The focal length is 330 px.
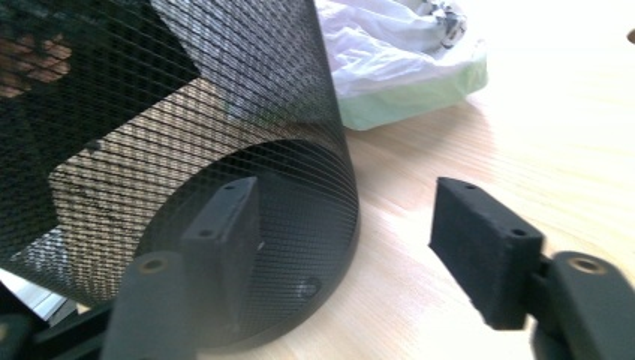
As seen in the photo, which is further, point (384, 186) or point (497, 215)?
point (384, 186)

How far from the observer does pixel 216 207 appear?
0.272ft

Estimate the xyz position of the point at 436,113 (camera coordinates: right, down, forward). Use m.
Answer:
(0.114, -0.063, 0.310)

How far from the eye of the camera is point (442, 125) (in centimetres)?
29.5

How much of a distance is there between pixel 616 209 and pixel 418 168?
0.12m

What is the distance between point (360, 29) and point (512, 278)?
25.5 centimetres

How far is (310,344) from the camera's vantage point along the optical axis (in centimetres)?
19.6

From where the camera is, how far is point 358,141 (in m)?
0.32

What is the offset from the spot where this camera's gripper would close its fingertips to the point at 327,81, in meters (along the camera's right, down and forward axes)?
(-0.003, -0.064, 0.079)

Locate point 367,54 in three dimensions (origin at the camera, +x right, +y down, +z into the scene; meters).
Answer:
(0.041, -0.102, 0.266)

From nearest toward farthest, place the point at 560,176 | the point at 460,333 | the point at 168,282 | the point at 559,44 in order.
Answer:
the point at 168,282, the point at 460,333, the point at 560,176, the point at 559,44

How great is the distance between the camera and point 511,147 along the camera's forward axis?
25.3cm

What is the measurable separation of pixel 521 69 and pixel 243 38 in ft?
0.96

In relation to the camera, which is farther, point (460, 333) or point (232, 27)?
point (460, 333)

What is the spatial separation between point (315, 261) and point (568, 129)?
0.22 meters

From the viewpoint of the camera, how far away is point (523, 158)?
9.53 inches

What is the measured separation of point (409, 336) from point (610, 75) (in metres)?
0.28

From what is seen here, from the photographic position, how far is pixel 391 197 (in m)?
0.26

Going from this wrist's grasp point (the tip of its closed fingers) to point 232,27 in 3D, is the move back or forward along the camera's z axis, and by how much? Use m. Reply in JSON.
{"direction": "forward", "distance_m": 0.030}

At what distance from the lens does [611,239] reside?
0.607 feet

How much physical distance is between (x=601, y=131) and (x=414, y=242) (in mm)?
164

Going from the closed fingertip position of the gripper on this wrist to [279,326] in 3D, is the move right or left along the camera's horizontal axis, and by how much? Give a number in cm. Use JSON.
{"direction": "left", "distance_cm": 3.2}

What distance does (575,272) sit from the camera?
0.06 metres

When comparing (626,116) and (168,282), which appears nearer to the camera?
(168,282)

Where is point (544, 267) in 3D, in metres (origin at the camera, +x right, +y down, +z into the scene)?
(0.050, 0.019, 0.071)

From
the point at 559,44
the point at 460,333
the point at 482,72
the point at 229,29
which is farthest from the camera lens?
the point at 559,44

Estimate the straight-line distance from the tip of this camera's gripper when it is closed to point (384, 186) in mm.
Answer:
160
